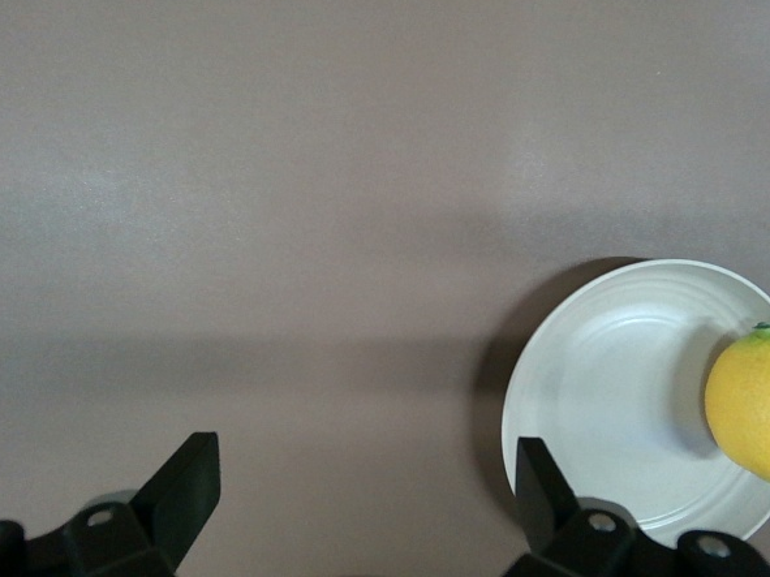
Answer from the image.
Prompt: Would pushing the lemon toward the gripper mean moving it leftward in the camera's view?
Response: yes

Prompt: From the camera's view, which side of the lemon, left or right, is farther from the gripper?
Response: right

